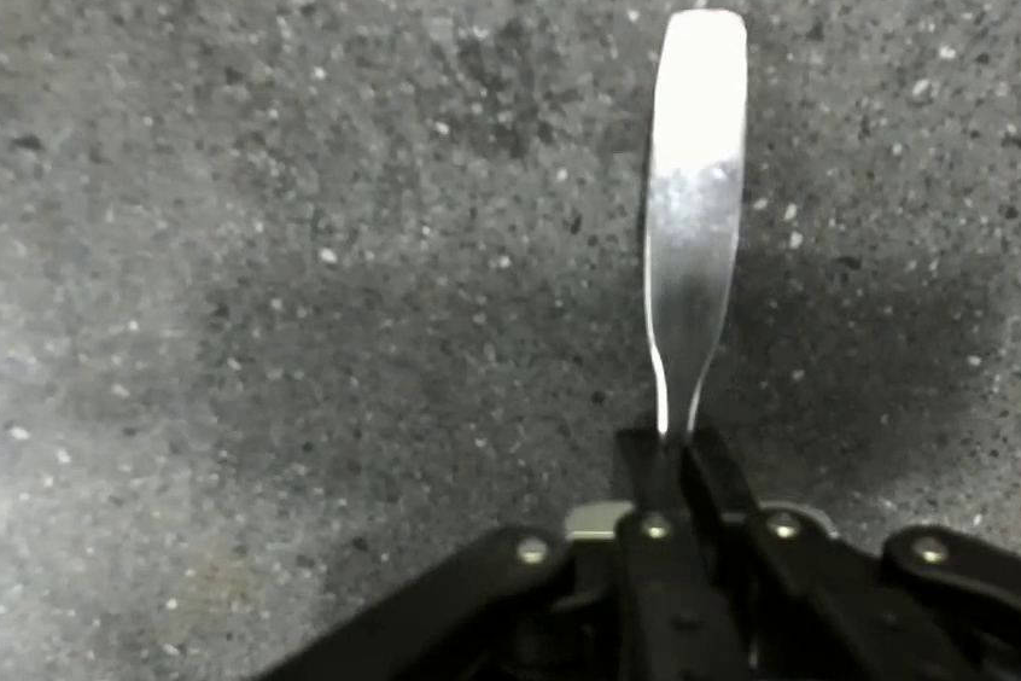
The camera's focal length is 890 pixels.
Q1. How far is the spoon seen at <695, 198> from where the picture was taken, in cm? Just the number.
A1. 15

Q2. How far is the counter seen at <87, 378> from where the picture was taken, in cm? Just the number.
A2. 18

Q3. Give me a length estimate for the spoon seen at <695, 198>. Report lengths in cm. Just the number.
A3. 7

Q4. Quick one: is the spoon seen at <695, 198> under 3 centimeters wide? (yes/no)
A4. yes

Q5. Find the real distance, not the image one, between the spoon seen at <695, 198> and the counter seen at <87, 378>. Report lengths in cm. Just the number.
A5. 12

